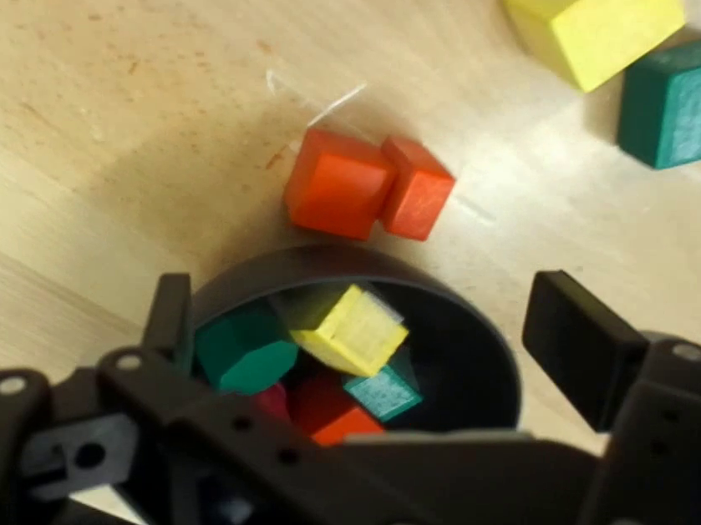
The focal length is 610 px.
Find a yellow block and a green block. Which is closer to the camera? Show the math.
Yellow block: pixel (596, 23), depth ~ 21.0 cm
Green block: pixel (688, 103), depth ~ 23.7 cm
Compare the depths: 21.0 < 23.7
Closer: yellow block
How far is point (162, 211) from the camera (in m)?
0.267
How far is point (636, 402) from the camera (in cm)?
9.4
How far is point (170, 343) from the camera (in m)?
0.124
